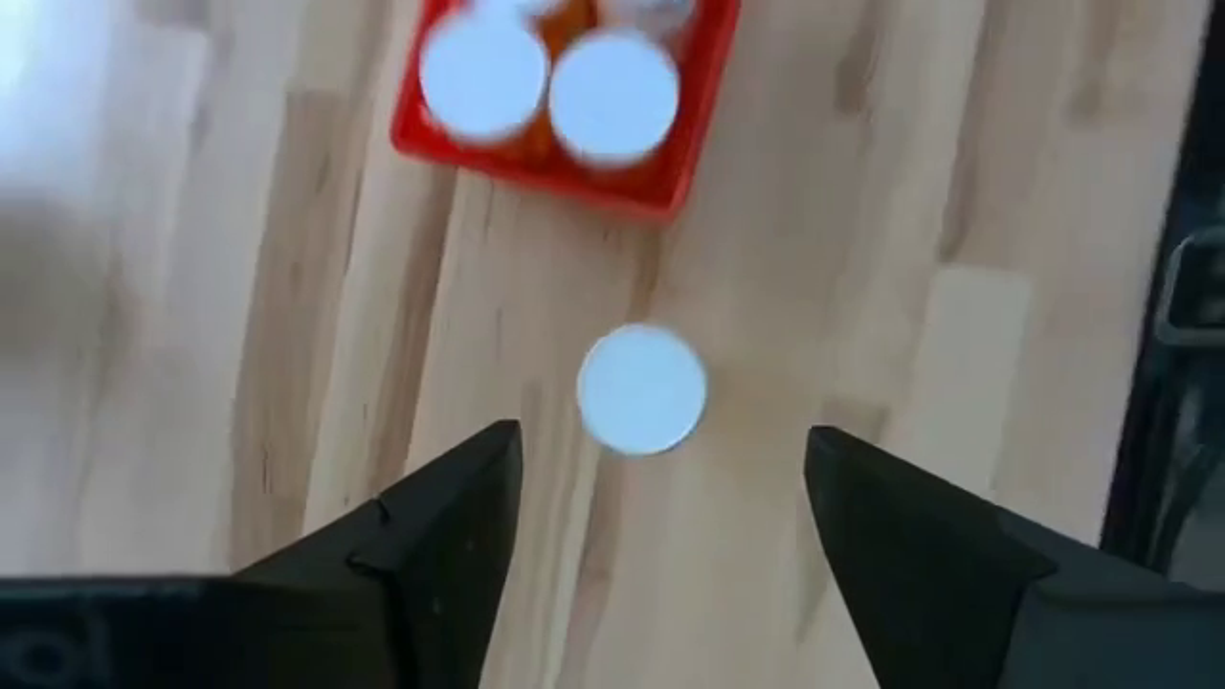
[request] Work out how far the round white cap near x=644, y=374 is from the camera's viewpoint. Reply in plain English.
[reply] The estimated depth of the round white cap near x=644, y=374 from the camera is 0.217 meters.
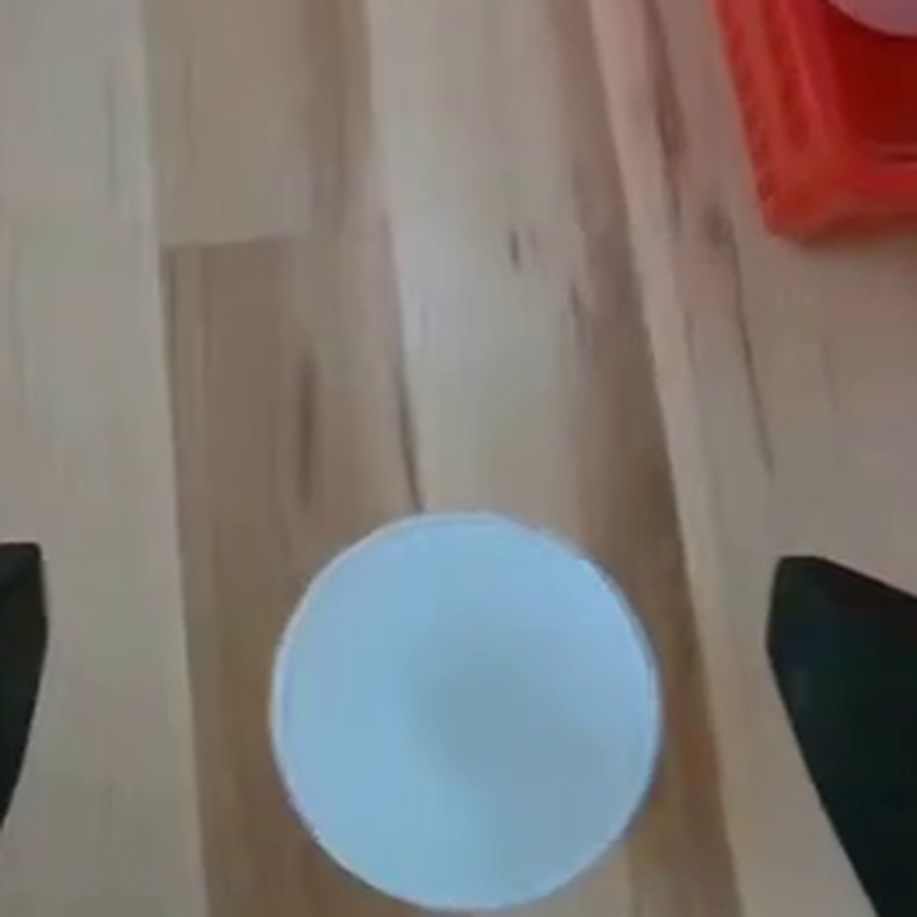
[request] Work out how far the white cap near x=467, y=715 is from the camera's viewpoint. Reply in plain English.
[reply] The estimated depth of the white cap near x=467, y=715 from the camera is 0.130 meters.
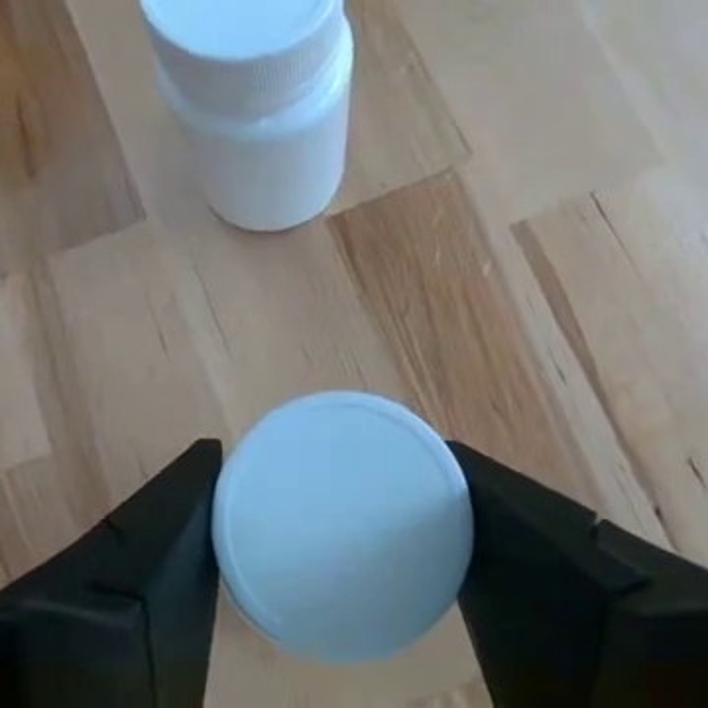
[request] Work out how far the bottle near x=256, y=56 is from the camera's viewpoint. Reply in plain English.
[reply] The estimated depth of the bottle near x=256, y=56 from the camera is 0.103 meters.
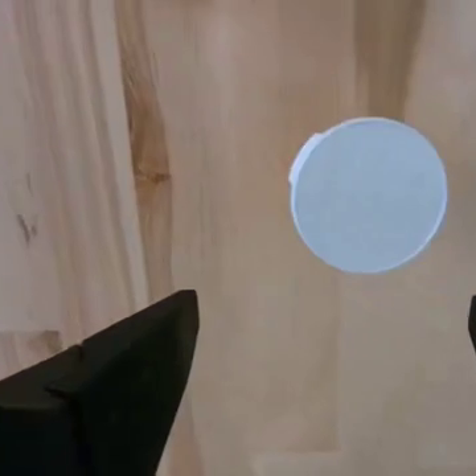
[request] Work out how far the white cap near x=368, y=172 is from the camera's viewpoint. Reply in plain English.
[reply] The estimated depth of the white cap near x=368, y=172 from the camera is 0.120 meters.
